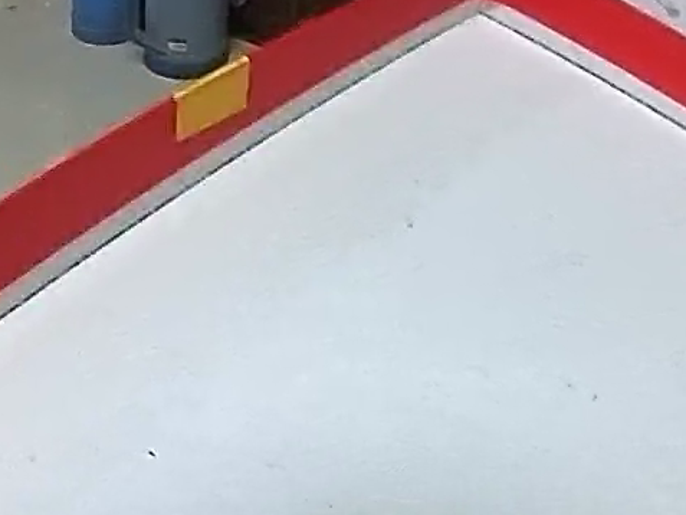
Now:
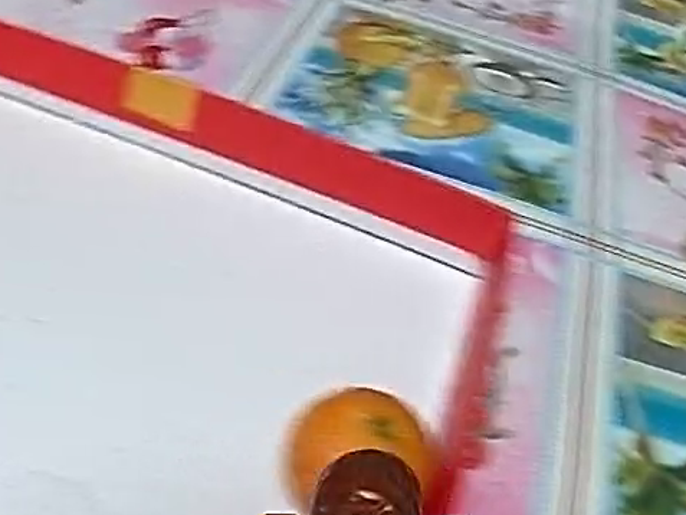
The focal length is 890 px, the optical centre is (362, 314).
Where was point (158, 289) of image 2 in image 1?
out of view
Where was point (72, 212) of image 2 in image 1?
out of view
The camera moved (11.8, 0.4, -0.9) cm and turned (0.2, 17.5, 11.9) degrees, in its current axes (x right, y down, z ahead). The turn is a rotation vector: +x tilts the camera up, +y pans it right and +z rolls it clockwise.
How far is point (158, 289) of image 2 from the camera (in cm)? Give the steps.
In image 1: out of view, so can't triangulate
Depth by eye ≈ 24.3 cm
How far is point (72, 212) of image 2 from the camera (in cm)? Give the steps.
In image 1: out of view, so can't triangulate
Depth by eye ≈ 25.6 cm
